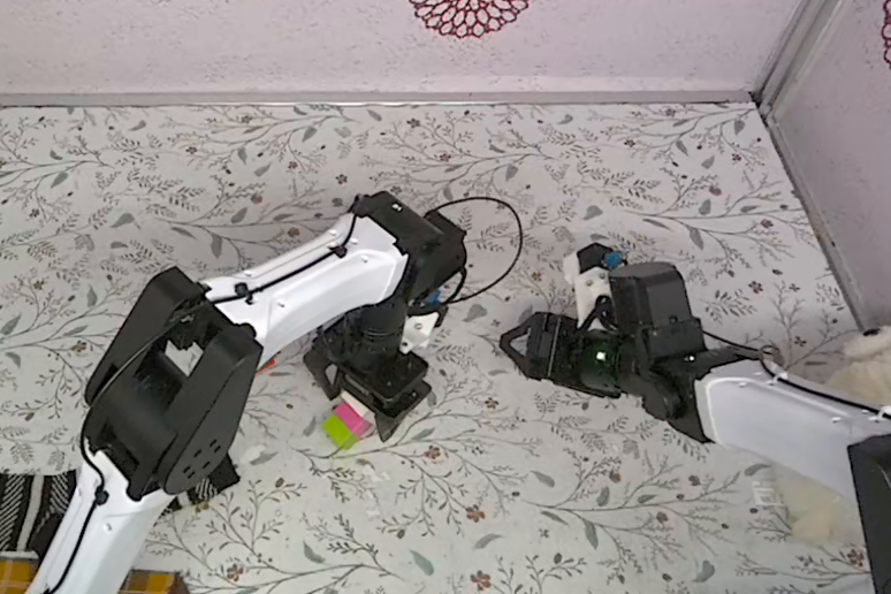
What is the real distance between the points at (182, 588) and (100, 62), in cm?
72.1
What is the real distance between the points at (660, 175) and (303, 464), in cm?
61.9
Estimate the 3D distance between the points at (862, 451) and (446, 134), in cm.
77.0
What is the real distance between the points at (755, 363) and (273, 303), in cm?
38.0
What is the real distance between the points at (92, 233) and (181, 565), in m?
0.432
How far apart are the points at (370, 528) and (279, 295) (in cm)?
38.3
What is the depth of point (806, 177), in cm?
120.8
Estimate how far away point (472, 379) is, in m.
0.967
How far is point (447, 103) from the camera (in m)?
1.261
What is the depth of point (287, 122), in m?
1.221
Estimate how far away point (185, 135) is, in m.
1.206
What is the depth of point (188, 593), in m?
0.816
